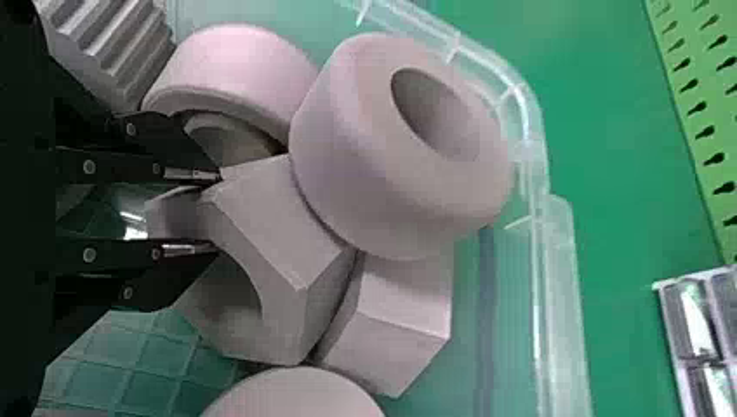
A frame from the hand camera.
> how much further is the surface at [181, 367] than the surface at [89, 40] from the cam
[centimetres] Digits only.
4.6
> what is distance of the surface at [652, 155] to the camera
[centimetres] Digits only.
51.8
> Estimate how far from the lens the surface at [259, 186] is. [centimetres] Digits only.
14.6
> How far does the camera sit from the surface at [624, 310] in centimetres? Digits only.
37.3
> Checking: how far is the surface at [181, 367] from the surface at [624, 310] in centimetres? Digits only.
39.7
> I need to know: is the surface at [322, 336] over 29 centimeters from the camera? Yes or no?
no
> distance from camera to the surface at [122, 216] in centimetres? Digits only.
22.0
